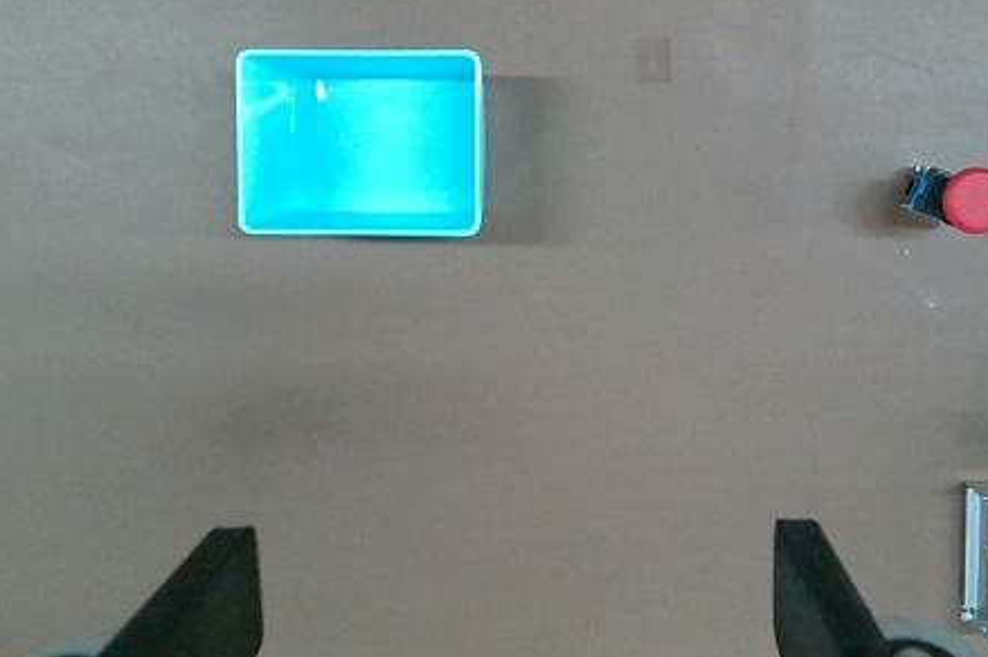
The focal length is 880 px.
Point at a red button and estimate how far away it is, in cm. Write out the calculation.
Pixel: (977, 194)
Edge pixels: (977, 167), (977, 232)
Span in pixels = 232 − 167 = 65 px
Actual span ≈ 3.7 cm
Distance = focal length × actual span ÷ span in pixels = 880 × 3.7 ÷ 65 = 50.1 cm
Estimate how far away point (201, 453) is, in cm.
59.5
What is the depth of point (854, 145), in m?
0.57
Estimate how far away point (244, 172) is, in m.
0.51
